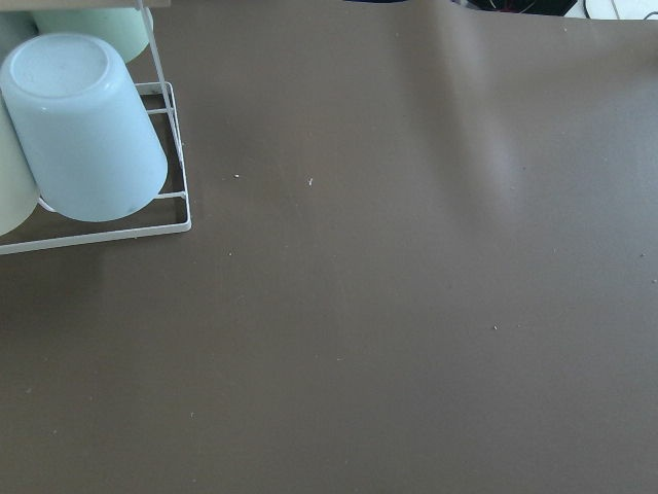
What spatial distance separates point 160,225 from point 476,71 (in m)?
0.343

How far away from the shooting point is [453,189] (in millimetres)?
436

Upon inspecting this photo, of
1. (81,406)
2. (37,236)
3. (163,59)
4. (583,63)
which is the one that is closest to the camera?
(81,406)

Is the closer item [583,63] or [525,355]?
[525,355]

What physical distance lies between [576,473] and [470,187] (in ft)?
0.824

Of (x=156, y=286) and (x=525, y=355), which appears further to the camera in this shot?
(x=525, y=355)

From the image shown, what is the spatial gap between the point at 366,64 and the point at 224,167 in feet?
0.579

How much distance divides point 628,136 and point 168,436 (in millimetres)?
516

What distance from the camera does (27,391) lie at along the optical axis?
1.066 ft

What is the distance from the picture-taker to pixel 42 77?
0.743 ft

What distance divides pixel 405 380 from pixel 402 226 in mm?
129

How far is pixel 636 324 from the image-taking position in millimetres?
428

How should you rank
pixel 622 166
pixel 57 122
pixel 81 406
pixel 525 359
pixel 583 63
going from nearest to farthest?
1. pixel 57 122
2. pixel 81 406
3. pixel 525 359
4. pixel 622 166
5. pixel 583 63

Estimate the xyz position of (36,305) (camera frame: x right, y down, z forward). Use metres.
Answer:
(-0.211, 0.040, 0.343)

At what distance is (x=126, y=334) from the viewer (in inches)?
13.69

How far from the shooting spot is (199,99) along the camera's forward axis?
1.374ft

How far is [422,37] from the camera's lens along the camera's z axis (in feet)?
1.594

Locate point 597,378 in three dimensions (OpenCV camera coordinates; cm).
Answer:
(22.7, 10.9, 40.4)

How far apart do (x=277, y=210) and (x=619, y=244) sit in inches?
12.72

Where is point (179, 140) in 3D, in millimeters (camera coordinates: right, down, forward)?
(-123, -89, 391)

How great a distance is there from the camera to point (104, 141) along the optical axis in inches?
9.59

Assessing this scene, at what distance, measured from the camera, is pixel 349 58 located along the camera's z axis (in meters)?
0.462

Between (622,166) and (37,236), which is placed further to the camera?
(622,166)
